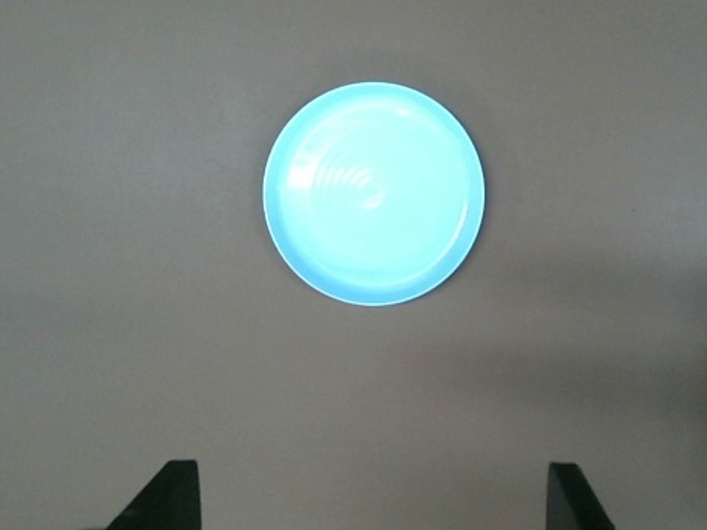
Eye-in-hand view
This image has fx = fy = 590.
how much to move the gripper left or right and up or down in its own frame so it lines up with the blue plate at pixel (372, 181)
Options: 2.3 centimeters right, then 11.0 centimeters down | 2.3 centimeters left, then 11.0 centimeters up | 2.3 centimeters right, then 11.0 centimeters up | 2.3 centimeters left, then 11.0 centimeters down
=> 2.3 centimeters left, then 11.0 centimeters up
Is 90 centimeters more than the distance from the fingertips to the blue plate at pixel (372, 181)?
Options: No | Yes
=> Yes
